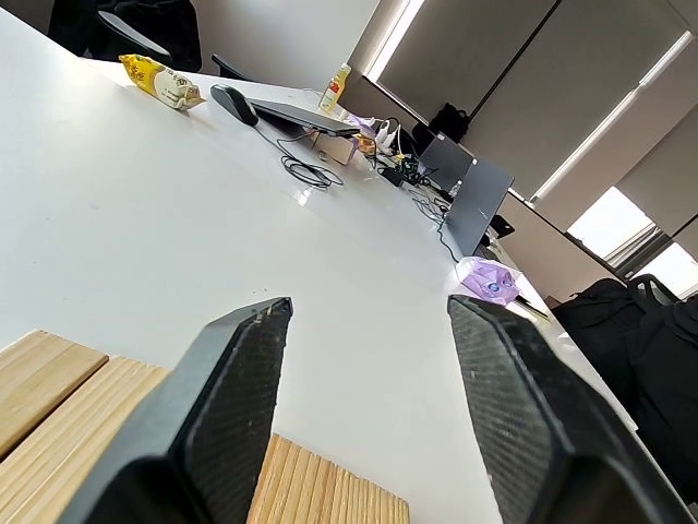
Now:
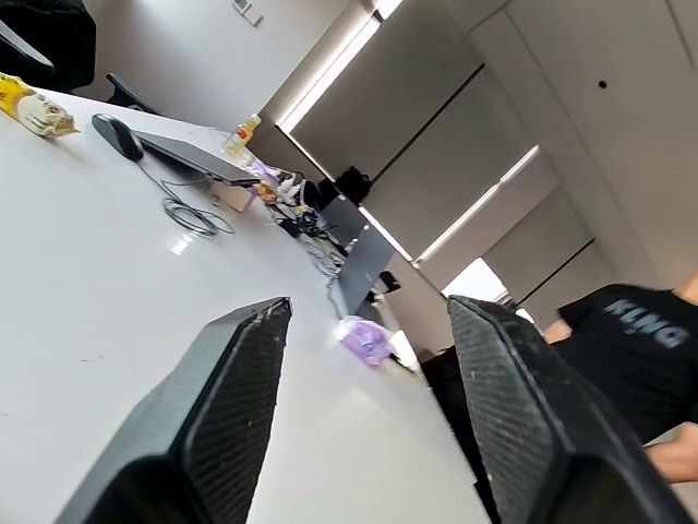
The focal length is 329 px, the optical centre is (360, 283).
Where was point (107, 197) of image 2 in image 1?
[237, 158]
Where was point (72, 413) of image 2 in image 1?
hidden
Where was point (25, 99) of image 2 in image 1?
[159, 75]
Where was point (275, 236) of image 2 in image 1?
[379, 186]
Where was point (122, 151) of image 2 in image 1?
[240, 117]
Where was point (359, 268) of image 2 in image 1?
[471, 206]
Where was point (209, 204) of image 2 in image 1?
[318, 160]
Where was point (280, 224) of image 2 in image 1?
[382, 173]
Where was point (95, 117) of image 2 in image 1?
[213, 88]
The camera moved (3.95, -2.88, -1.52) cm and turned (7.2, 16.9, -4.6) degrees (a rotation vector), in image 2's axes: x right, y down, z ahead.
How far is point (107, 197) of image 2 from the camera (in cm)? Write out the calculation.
Same point in image 1: (237, 158)
Lens distortion: small
With the camera's turn undone = (237, 158) rotated by (-7.2, -16.9, 4.6) degrees = (129, 172)
Disparity in y = 172 - 197 = -25 px
Pixels from centre = 172 - 283 = -111 px
Depth = (focal length * move down - pixels from centre * move ahead) / disparity = (329 * (-2.88) - (-111) * (-1.52)) / (-25) = (-947.52 - 168.72) / (-25) = -1116.24 / (-25) = 44.6 cm
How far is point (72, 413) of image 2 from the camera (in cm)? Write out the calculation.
Same point in image 1: hidden, so can't triangulate
Depth by eye ~ 22.7 cm
